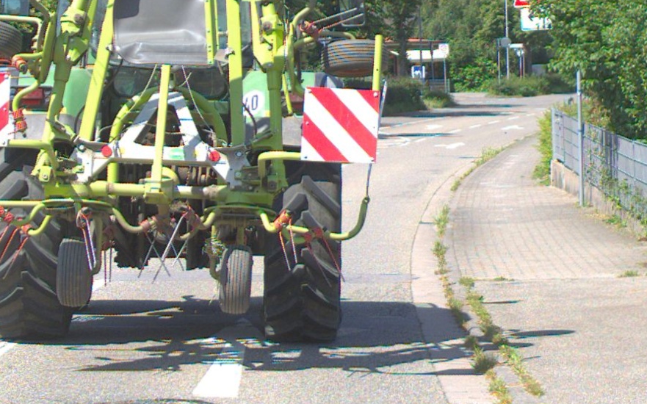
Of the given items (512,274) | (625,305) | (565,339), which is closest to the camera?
(565,339)

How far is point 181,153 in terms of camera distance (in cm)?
1424

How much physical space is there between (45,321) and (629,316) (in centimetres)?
458

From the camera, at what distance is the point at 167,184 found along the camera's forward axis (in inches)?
552

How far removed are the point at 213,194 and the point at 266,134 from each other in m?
1.06

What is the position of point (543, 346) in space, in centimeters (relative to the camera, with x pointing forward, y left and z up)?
(1624, -142, -92)

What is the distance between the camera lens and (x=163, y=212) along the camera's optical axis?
53.0ft

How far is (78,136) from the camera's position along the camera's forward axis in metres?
14.3

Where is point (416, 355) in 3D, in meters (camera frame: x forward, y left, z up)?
(16.06, -0.59, -0.97)

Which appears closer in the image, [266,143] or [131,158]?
[131,158]

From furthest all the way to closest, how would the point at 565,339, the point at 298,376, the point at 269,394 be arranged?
1. the point at 565,339
2. the point at 298,376
3. the point at 269,394

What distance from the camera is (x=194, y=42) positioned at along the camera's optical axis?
45.2 ft

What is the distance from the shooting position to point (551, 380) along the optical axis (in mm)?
14063

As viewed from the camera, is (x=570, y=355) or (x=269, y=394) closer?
(x=269, y=394)

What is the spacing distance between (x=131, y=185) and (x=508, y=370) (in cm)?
256

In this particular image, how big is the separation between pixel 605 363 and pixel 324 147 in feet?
9.02

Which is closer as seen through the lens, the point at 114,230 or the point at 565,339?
the point at 114,230

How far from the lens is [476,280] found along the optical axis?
874 inches

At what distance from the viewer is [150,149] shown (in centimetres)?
1441

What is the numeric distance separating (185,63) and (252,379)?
1.97m

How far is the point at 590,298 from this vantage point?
65.5 ft

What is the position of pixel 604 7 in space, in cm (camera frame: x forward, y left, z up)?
(2902, -324, 222)

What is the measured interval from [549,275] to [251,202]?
28.5 ft
